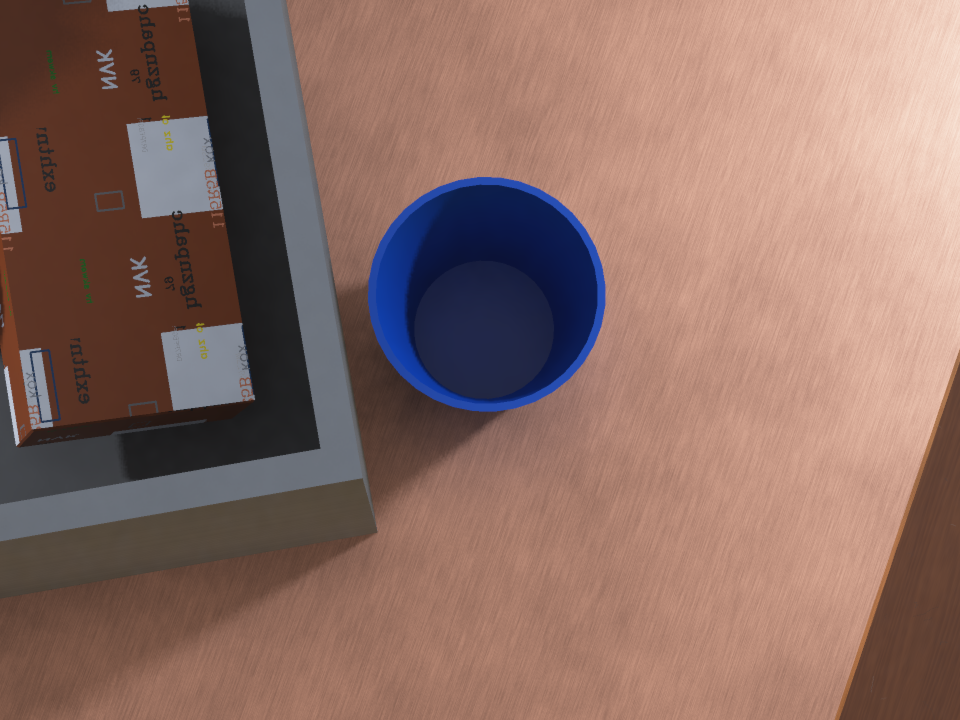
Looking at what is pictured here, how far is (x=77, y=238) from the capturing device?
119.9 centimetres

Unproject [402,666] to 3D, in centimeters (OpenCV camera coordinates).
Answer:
(-3.1, 12.3, 123.7)

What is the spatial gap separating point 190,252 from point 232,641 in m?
0.159

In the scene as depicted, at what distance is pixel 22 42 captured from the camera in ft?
3.961

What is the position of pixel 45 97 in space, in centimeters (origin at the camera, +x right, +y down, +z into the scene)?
(-17.1, -10.3, 120.6)

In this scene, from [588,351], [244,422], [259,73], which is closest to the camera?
[259,73]

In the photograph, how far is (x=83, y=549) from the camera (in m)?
1.099

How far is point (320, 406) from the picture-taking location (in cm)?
103.0

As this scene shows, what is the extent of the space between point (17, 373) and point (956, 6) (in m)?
0.416

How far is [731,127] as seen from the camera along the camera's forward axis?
126.9 centimetres

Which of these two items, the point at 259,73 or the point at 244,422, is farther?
the point at 244,422

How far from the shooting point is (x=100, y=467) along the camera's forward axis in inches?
48.97

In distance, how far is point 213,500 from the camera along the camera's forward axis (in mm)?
1025

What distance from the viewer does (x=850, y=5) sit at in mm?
1277

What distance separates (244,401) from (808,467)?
0.232m

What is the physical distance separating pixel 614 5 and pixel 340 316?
0.173 metres

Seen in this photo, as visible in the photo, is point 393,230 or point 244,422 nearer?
point 393,230

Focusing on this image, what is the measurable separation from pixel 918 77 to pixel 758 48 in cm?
6.7

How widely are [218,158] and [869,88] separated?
0.270 meters

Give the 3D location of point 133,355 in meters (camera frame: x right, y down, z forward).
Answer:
(-0.135, -0.002, 1.197)

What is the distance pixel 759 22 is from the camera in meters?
1.275

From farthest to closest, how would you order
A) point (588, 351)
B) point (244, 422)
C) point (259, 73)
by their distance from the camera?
point (244, 422), point (588, 351), point (259, 73)

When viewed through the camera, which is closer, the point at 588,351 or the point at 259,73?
the point at 259,73
